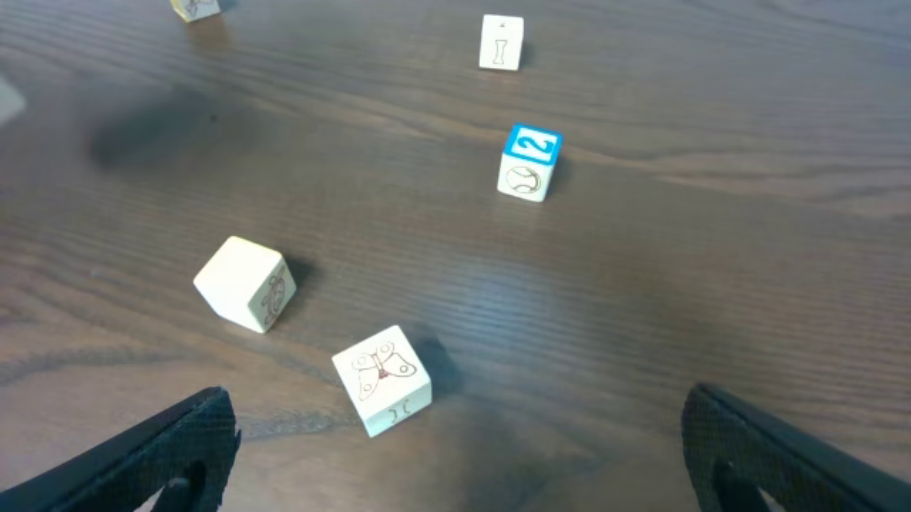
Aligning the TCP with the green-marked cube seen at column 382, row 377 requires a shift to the left.
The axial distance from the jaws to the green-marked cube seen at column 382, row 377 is 74 millimetres.
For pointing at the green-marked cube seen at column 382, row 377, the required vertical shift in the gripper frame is down.
